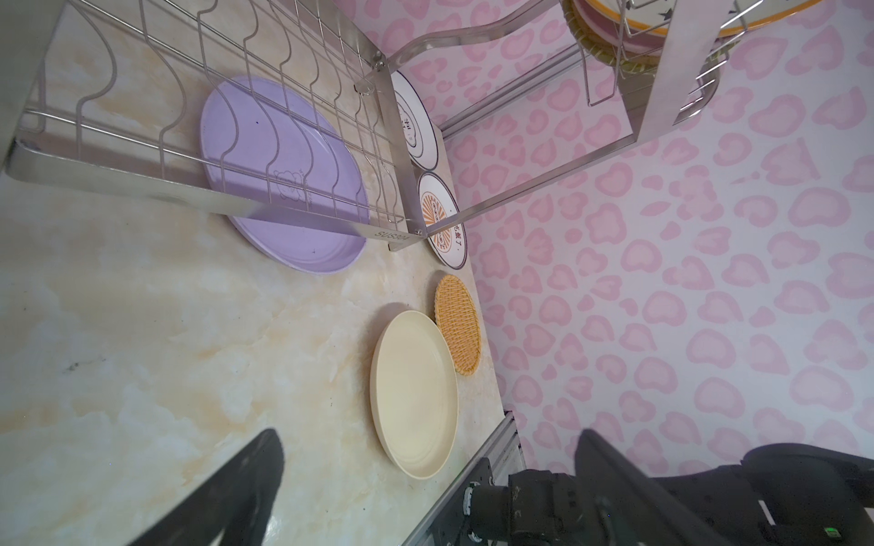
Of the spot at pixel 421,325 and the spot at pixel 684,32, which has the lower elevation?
spot at pixel 421,325
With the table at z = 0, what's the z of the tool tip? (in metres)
0.202
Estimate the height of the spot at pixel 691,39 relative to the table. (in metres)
0.346
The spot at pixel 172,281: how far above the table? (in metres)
0.000
